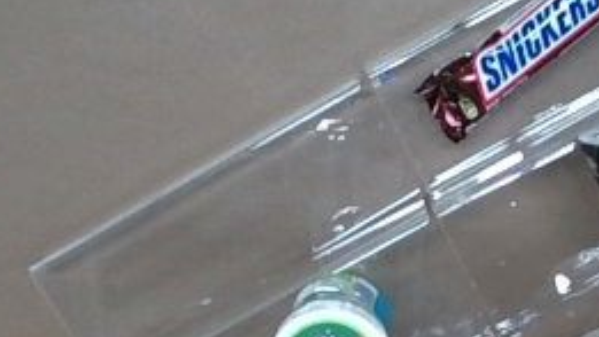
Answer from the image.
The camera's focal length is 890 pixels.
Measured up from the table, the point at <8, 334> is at 0.0 in.
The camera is 21.6 in above the table.
